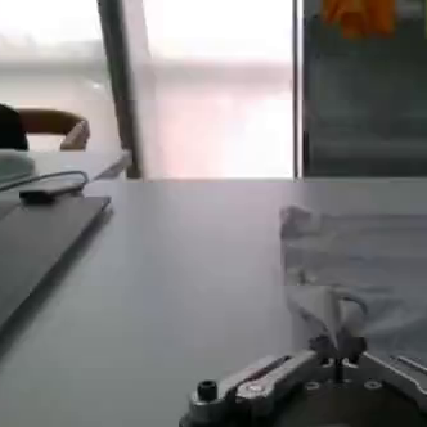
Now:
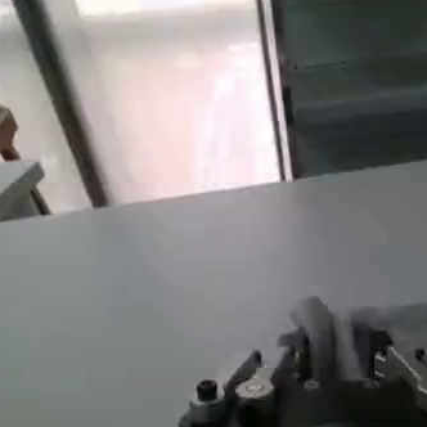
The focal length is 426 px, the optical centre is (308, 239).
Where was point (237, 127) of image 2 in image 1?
[262, 161]
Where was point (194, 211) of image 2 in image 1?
[235, 182]
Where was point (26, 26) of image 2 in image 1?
[110, 60]
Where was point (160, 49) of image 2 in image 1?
[210, 90]
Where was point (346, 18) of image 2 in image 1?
[362, 86]
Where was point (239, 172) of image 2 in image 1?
hidden
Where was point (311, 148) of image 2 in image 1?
hidden
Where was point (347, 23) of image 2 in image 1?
[363, 90]
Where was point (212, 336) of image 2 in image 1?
[241, 226]
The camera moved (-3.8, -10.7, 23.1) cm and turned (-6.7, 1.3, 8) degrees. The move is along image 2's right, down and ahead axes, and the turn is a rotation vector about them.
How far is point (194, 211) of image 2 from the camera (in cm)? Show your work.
Same point in image 1: (235, 182)
Lens distortion: small
Without the rotation = (235, 182) rotated by (6.7, -1.3, -8) degrees = (212, 142)
Shift in y = 142 - 211 = -69 px
Pixels from centre = 142 - 239 = -97 px
Depth = (focal length · move down - pixels from centre · move ahead) / shift = (426 · (-10.7) - (-97) · 23.1) / (-69) = (-4558.2 - (-2240.7)) / (-69) = -2317.5 / (-69) = 33.6 cm
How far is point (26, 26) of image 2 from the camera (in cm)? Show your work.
Same point in image 1: (110, 60)
Lens distortion: small
Without the rotation = (110, 60) rotated by (6.7, -1.3, -8) degrees = (58, 29)
Shift in x = 58 - 26 = 32 px
Pixels from centre = 58 - 308 = -250 px
Depth = (focal length · move right - pixels from centre · move ahead) / shift = (426 · (-3.8) - (-250) · 23.1) / 32 = (-1618.8 - (-5775)) / 32 = 4156.2 / 32 = 129.9 cm
